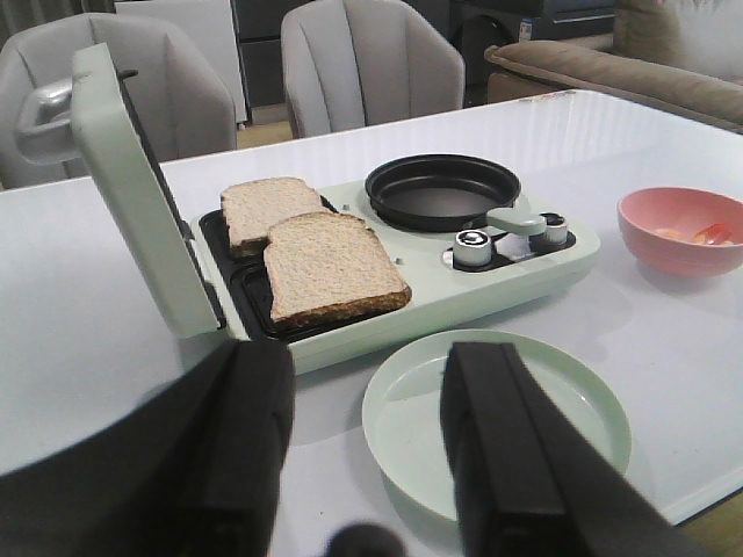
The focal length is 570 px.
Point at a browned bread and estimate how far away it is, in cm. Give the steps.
Position in the image: (331, 269)
Opposite edges: (268, 277), (387, 255)
Apparent size = sqrt((387 - 268)**2 + (277 - 255)**2) = 121 px
Real size ~ 10.2 cm
Distance = focal length * real size / apparent size = 570 * 10.2 / 121 = 48.0 cm
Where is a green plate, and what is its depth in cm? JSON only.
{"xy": [401, 397], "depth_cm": 43.3}
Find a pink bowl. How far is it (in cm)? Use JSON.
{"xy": [682, 211], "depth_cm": 61.5}
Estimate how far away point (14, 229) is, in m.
0.717
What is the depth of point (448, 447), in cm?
11.2
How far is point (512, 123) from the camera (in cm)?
100.8
